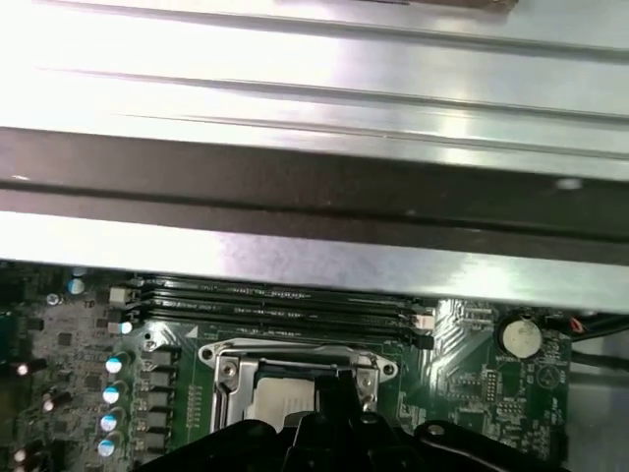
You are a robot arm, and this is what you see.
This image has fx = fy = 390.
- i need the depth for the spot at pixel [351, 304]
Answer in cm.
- About 19.9 cm
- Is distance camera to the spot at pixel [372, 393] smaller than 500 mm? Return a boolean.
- True
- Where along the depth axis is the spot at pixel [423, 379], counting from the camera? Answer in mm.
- About 202 mm
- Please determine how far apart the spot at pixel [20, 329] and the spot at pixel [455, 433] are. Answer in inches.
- About 8.4 in
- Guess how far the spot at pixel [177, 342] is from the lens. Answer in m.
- About 0.201 m
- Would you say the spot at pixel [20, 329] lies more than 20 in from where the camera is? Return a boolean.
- False
